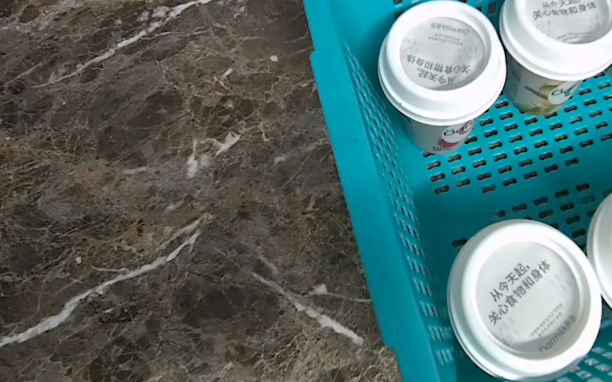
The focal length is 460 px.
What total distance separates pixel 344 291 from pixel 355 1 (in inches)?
6.52

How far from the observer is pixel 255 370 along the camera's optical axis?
29.3 centimetres

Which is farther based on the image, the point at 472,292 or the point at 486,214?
the point at 486,214

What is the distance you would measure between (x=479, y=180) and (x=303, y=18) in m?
0.187

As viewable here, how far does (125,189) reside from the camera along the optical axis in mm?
357

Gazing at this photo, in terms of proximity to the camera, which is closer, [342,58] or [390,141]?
[342,58]

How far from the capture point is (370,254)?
7.56 inches

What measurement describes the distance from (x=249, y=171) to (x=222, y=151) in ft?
0.085

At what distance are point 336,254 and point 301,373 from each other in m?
0.071

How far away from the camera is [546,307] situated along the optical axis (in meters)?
0.194

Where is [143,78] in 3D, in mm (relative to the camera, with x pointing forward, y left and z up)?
(387, 118, 81)

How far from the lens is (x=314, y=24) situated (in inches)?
9.28

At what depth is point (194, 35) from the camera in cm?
39.1

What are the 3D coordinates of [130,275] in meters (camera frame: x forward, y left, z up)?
(0.334, 0.110, -0.052)

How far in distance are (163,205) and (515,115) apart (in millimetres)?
254

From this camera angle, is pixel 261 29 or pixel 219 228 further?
pixel 261 29

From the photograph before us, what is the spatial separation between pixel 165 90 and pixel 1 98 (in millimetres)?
127

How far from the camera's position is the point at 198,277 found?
1.058ft

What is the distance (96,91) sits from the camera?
15.45 inches

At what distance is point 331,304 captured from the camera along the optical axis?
0.966ft

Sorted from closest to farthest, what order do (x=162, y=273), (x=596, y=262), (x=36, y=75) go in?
(x=596, y=262), (x=162, y=273), (x=36, y=75)

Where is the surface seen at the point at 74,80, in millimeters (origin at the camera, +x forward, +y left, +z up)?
(401, 171, 80)

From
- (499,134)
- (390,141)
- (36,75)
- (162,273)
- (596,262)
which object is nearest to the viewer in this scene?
(596,262)
